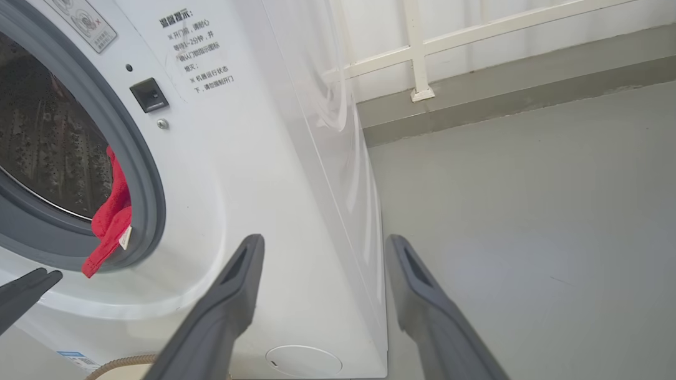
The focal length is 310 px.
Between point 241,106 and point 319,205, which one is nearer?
point 241,106

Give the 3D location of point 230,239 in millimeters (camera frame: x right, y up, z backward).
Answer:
(-90, -41, -251)

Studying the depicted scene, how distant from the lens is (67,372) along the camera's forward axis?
0.540m

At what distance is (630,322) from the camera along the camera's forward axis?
384 mm

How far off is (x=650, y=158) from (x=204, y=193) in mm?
748

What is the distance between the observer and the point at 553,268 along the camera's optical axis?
472 mm

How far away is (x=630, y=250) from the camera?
455mm

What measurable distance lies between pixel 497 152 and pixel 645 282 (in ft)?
1.177

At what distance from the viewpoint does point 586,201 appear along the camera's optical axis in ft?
1.781

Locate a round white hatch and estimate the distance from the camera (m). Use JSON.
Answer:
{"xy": [303, 361], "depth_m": 0.383}

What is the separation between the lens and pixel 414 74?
0.847 meters

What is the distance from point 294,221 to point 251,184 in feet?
0.142

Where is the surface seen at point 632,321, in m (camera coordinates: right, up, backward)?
(0.362, -0.161, -0.384)

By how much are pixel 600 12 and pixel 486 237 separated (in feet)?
2.335

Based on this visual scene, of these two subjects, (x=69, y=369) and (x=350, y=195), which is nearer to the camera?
(x=350, y=195)

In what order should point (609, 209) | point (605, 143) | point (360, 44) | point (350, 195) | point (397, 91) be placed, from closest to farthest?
point (350, 195)
point (609, 209)
point (605, 143)
point (360, 44)
point (397, 91)

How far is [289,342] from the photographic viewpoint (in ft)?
1.155

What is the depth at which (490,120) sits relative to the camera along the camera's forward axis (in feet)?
2.634
